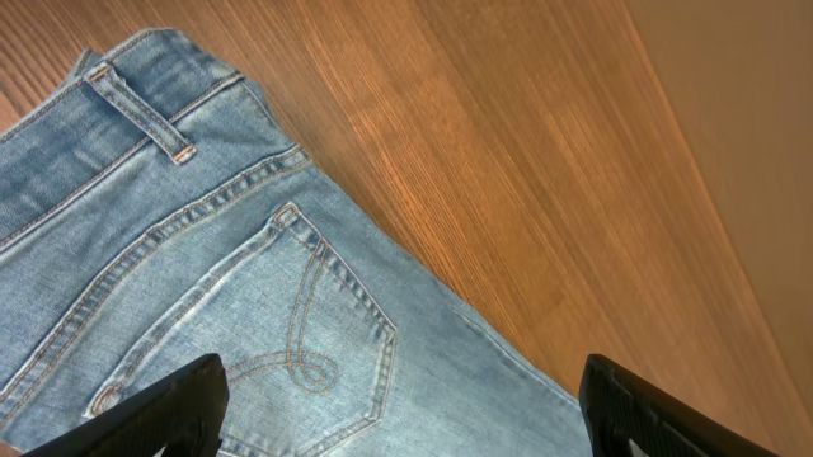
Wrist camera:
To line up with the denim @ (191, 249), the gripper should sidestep left.
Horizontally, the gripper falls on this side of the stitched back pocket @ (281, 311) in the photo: right
